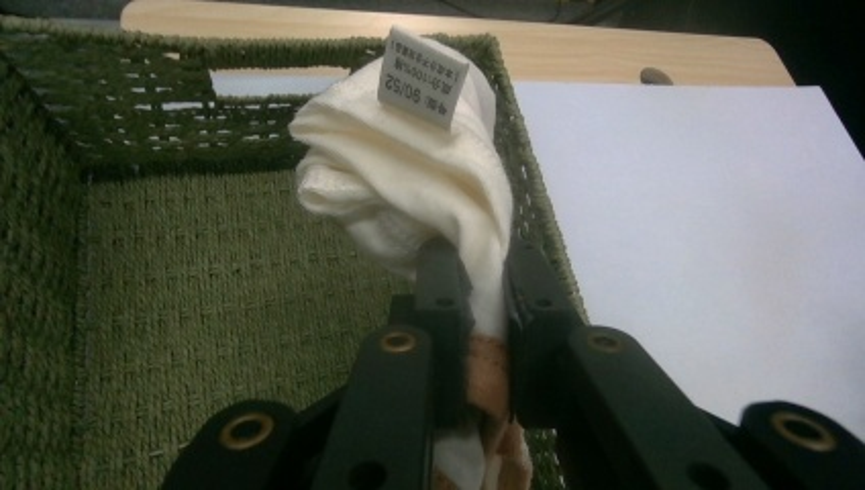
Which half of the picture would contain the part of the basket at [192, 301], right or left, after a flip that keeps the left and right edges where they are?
left
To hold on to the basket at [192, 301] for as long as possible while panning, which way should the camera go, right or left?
left
